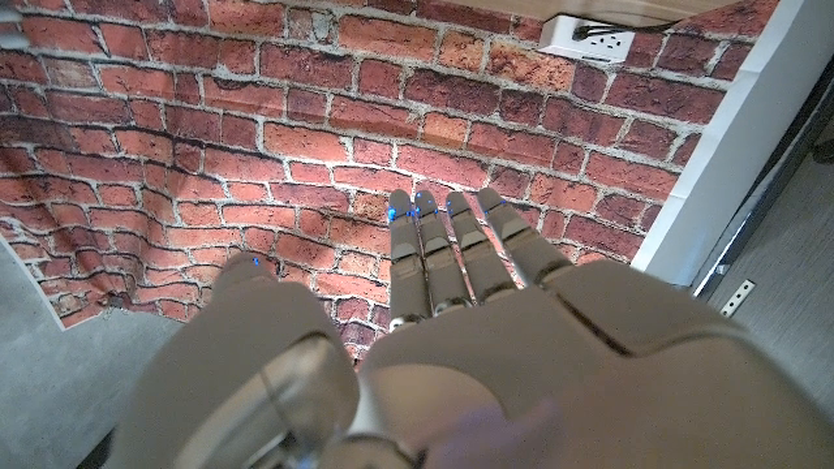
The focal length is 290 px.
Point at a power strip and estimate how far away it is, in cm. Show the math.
Pixel: (603, 50)
Edges: (543, 31), (628, 48)
Size in pixels = sqrt((628 - 543)**2 + (48 - 31)**2) = 87 px
Actual size ~ 15.1 cm
Distance from the camera = focal length * actual size / size in pixels = 290 * 15.1 / 87 = 50.3 cm
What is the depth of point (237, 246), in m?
0.806
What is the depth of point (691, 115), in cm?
56.6
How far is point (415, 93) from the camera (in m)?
0.573
